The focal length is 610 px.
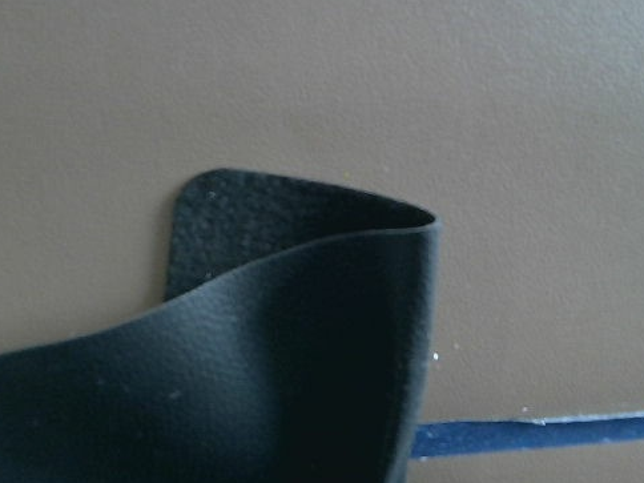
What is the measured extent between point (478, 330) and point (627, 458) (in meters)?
0.060

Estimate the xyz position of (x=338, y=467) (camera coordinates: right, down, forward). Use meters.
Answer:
(0.004, 0.055, 0.150)

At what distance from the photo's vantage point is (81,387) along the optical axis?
0.138m

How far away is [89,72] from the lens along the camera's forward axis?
4.89 inches

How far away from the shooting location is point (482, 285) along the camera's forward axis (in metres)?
0.147

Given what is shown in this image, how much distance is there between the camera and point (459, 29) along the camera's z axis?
130mm

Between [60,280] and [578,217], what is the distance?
0.119m

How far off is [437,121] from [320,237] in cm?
3.7

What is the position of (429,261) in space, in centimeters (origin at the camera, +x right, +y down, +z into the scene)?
(2.5, 0.5, 14.3)

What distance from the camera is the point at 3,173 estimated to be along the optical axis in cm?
12.7

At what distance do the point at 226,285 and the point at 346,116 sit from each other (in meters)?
0.046

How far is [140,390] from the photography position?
0.139m

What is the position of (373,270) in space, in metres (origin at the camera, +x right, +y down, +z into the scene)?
(0.012, 0.007, 0.140)

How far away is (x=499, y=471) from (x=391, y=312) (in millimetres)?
57

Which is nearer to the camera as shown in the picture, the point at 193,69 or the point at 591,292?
the point at 193,69

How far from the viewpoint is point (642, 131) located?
0.141m

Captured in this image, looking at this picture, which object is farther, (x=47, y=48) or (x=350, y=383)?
(x=350, y=383)

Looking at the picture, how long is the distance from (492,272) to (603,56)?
5.4 centimetres

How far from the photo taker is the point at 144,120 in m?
0.128

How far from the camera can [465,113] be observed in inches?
5.33
